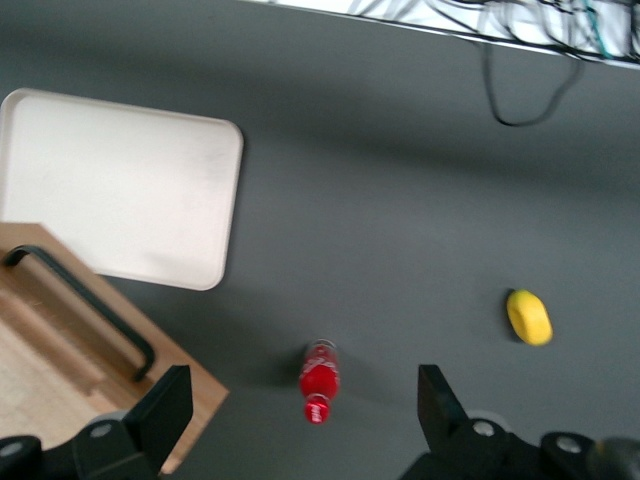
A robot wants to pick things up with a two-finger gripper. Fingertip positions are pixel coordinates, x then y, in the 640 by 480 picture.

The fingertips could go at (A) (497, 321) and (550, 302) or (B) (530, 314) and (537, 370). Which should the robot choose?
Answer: A

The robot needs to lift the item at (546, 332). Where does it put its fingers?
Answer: [[502, 321], [548, 310]]

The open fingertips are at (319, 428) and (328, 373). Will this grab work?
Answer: Yes

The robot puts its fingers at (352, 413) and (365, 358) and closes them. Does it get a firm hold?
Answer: No

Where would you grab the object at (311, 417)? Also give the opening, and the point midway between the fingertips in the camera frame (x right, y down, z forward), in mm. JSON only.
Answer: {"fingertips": [[297, 398], [337, 401]], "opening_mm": 49, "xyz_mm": [-9, 195, 468]}

